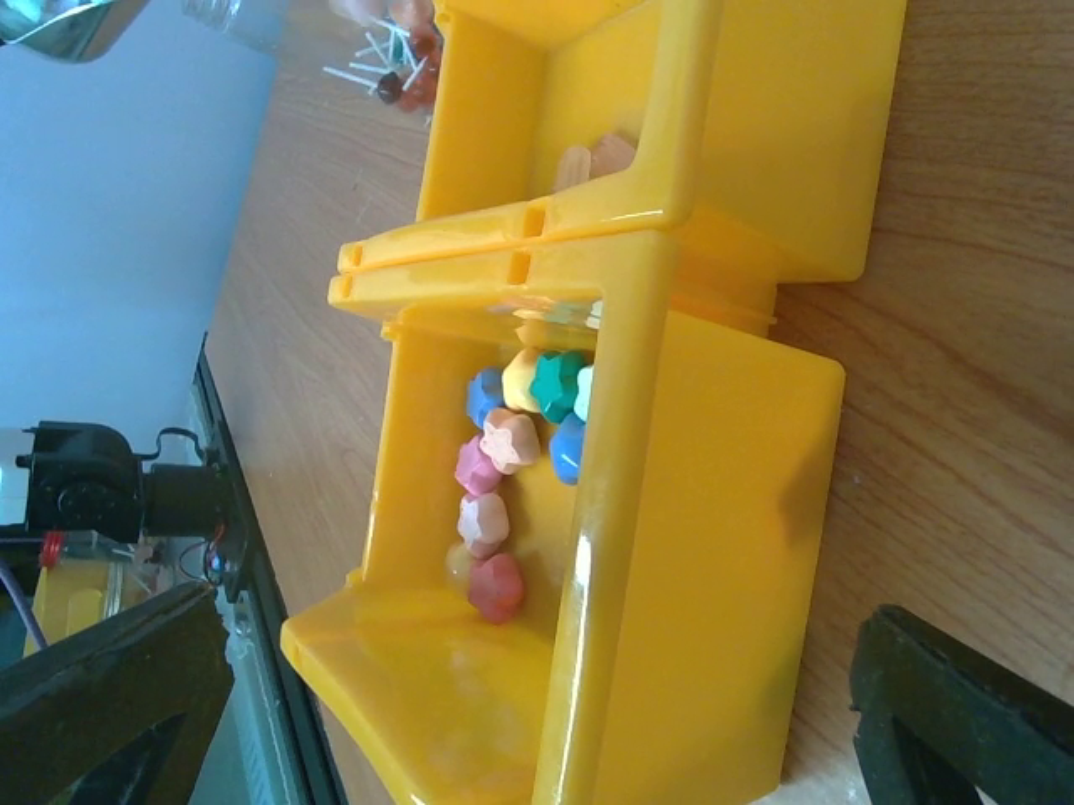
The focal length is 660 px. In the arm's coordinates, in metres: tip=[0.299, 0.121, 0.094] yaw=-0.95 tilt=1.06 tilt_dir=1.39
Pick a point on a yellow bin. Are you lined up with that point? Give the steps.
Yellow bin: pixel (640, 683)
Going straight down, the gripper lands at: (595, 629)
Offset right in the picture ≈ -0.008 m (as if seen from straight overhead; perspective puts the point's pixel right of the landing spot)
Offset up in the picture ≈ -0.011 m
Picture right, in the arm's axes = (cos(yaw), sin(yaw)) = (cos(-0.95), sin(-0.95)) = (0.582, -0.813)
Picture up, in the arm's axes = (-sin(yaw), cos(yaw)) = (0.813, 0.582)
Move = offset right * picture right + offset up * picture up = -0.008 * (0.582, -0.813) + (-0.011) * (0.813, 0.582) = (-0.014, 0.000) m
New position = tip + move = (0.299, 0.121) + (-0.014, 0.000) = (0.285, 0.121) m
Length of the move = sqrt((-0.014)^2 + 0.000^2) = 0.014 m
Lined up (within 0.02 m)? 0.014 < 0.02, so yes
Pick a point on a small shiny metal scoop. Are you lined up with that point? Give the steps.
Small shiny metal scoop: pixel (69, 32)
Going straight down, the gripper lands at: (595, 629)
Offset right in the picture ≈ -0.260 m
Offset up in the picture ≈ 0.245 m
Picture right, in the arm's axes = (cos(yaw), sin(yaw)) = (cos(-0.95), sin(-0.95)) = (0.582, -0.813)
Picture up, in the arm's axes = (-sin(yaw), cos(yaw)) = (0.813, 0.582)
Move = offset right * picture right + offset up * picture up = -0.260 * (0.582, -0.813) + 0.245 * (0.813, 0.582) = (0.048, 0.354) m
New position = tip + move = (0.299, 0.121) + (0.048, 0.354) = (0.347, 0.475) m
Length of the move = sqrt(0.048^2 + 0.354^2) = 0.357 m
Lined up (within 0.02 m)? 0.357 >= 0.02, so no
